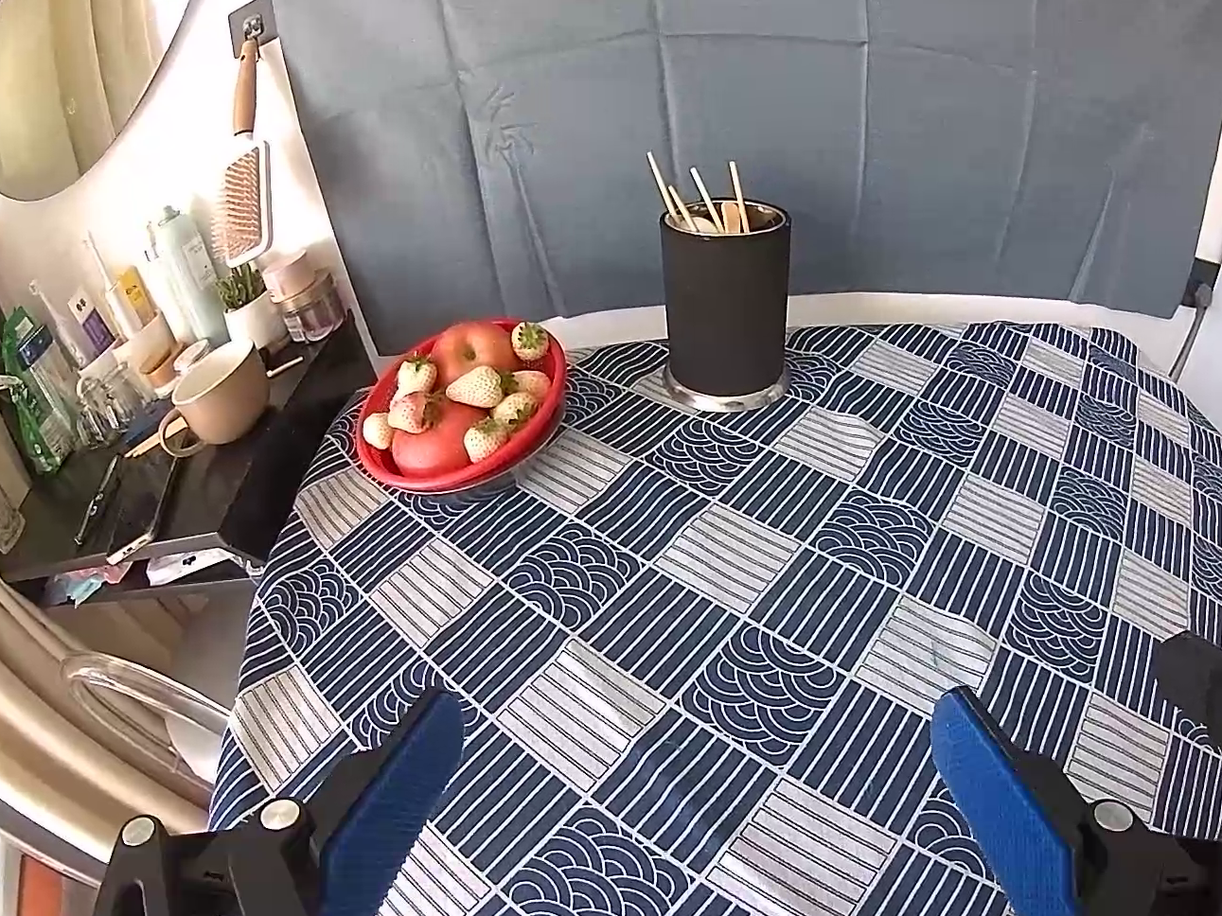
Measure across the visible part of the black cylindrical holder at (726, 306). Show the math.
Actual size ≈ 10.0 cm
Edge pixels: (665, 307), (786, 304)
Size in the image = √((786 - 665)² + (307 - 304)²) = 121 px
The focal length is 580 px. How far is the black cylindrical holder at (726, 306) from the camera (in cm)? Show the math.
Depth = focal length · actual size / size in the image = 580 · 10.0 / 121 = 47.9 cm
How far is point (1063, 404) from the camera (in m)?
0.509
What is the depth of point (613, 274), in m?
0.597
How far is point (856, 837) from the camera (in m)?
0.265
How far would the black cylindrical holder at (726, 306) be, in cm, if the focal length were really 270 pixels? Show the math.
Depth = focal length · actual size / size in the image = 270 · 10.0 / 121 = 22.3 cm
